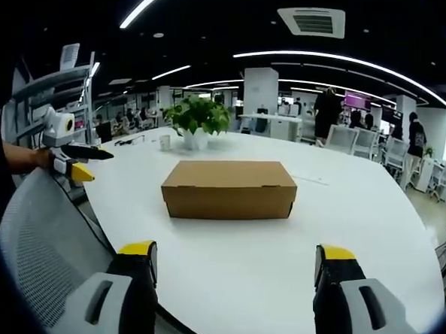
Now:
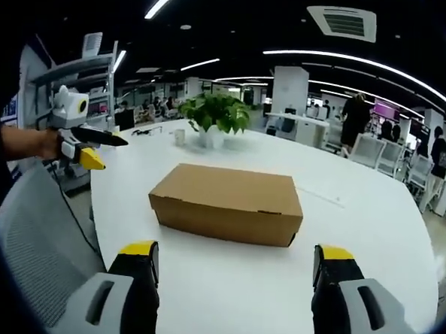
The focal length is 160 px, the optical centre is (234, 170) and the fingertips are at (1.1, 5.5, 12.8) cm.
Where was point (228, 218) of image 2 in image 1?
[236, 197]
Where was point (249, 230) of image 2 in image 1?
[253, 206]
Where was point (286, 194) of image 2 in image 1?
[279, 173]
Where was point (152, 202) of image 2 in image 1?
[164, 194]
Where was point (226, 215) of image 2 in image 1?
[233, 195]
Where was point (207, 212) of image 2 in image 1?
[216, 195]
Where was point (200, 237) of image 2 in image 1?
[209, 220]
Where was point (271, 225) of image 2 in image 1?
[272, 198]
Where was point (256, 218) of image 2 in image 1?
[260, 194]
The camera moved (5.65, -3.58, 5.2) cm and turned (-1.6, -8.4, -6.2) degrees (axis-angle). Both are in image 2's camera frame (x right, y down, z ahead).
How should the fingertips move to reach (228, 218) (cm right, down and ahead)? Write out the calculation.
Match in image 1: (236, 197)
Lens distortion: small
Corrected for the turn = (236, 197) rotated by (1.6, 8.4, 6.2) degrees = (257, 194)
Parallax in x = 257 - 228 = 29 px
Pixels from centre = 257 - 234 = 23 px
Depth = (focal length * move right - pixels from centre * move ahead) / parallax = (160 * 5.65 - 23 * 5.2) / 29 = (904 - 119.6) / 29 = 784.4 / 29 = 27.0 cm
Right of the camera: about -1.1 cm
Down from the camera: about 8.4 cm
Offset = (right, down, depth) - fingertips = (-1.1, 8.4, 27.0) - (1.1, 5.5, 12.8) = (-2.2, 2.9, 14.2) cm
Between the fingers? no
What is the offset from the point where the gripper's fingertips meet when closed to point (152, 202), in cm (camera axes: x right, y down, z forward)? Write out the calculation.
Match in image 1: (164, 194)
Lens distortion: too large to triangulate
Depth by eye: about 29.1 cm
Right of the camera: about -16.9 cm
Down from the camera: about 6.6 cm
Offset = (right, down, depth) - fingertips = (-16.9, 6.6, 29.1) - (1.1, 5.5, 12.8) = (-18.0, 1.1, 16.3) cm
Between the fingers? no
